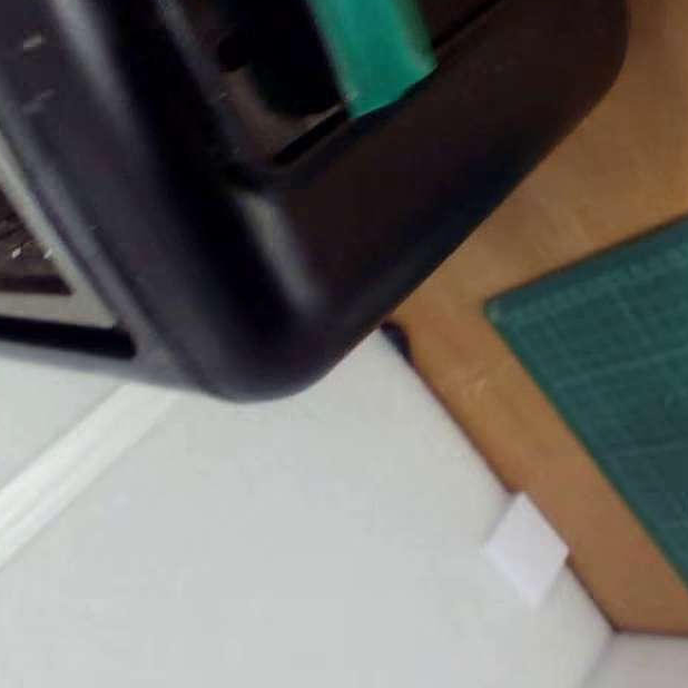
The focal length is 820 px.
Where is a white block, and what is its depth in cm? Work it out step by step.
Location: (528, 550)
Endpoints: (501, 519), (554, 580)
Size in pixels = √((554 - 501)² + (580 - 519)²) = 81 px
Actual size ≈ 8.1 cm
Distance from the camera = focal length · actual size / size in pixels = 820 · 8.1 / 81 = 82.0 cm
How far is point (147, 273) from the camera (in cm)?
26.5
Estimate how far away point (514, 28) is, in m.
0.345
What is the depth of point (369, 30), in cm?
24.5
